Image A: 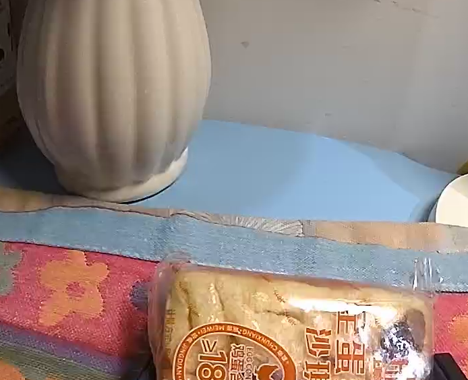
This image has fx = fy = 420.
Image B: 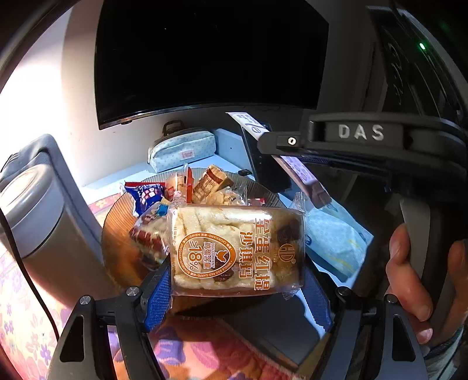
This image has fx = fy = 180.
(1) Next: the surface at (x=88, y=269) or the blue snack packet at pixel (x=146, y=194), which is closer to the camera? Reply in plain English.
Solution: Of the surface at (x=88, y=269) and the blue snack packet at pixel (x=146, y=194), the shallower in depth is the surface at (x=88, y=269).
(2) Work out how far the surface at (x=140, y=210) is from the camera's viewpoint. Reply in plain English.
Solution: The estimated depth of the surface at (x=140, y=210) from the camera is 9.5 inches.
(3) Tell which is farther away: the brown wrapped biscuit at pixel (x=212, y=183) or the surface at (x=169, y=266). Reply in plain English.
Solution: Of the brown wrapped biscuit at pixel (x=212, y=183) and the surface at (x=169, y=266), the one farther from the camera is the brown wrapped biscuit at pixel (x=212, y=183).
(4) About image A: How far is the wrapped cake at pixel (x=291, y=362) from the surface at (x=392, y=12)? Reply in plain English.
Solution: Between the wrapped cake at pixel (x=291, y=362) and the surface at (x=392, y=12), the distance is 7.9 inches.
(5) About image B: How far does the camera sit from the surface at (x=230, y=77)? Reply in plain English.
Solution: The range from the camera to the surface at (x=230, y=77) is 15.5 inches.
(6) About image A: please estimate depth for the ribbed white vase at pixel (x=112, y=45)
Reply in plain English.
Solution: Seen from the camera, the ribbed white vase at pixel (x=112, y=45) lies at a depth of 5.8 inches.
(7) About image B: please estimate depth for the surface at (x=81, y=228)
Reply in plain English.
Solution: The camera sees the surface at (x=81, y=228) at a depth of 5.3 inches.
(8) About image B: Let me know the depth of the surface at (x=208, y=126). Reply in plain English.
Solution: The depth of the surface at (x=208, y=126) is 21.9 inches.
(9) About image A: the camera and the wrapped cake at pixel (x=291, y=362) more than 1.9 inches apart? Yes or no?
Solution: Yes.
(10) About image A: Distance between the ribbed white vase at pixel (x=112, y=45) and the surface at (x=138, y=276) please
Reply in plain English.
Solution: The Euclidean distance from the ribbed white vase at pixel (x=112, y=45) to the surface at (x=138, y=276) measures 3.4 inches.
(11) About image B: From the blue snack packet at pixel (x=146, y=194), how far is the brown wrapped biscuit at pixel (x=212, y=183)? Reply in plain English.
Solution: The segment joining the blue snack packet at pixel (x=146, y=194) and the brown wrapped biscuit at pixel (x=212, y=183) has a length of 4.1 inches.
